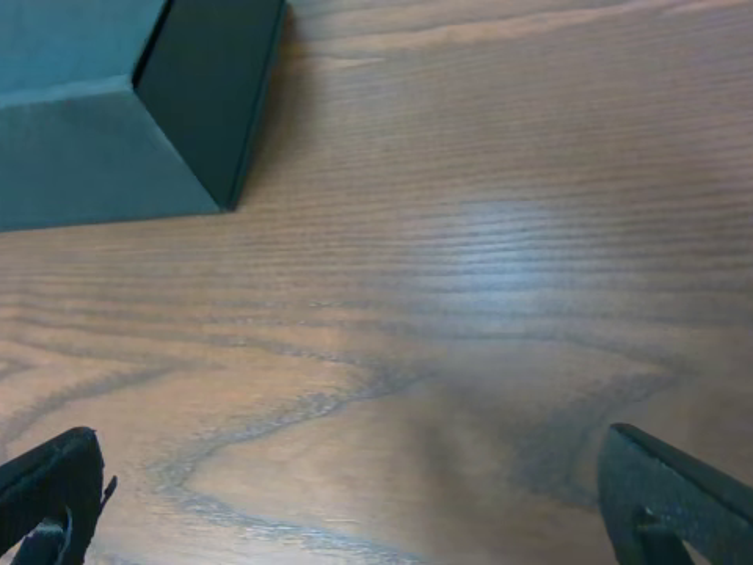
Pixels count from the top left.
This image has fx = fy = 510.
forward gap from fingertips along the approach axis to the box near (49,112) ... 5.6 inches
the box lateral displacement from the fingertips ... 4.7 inches to the left
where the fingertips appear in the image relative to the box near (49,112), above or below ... below
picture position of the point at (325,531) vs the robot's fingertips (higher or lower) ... lower
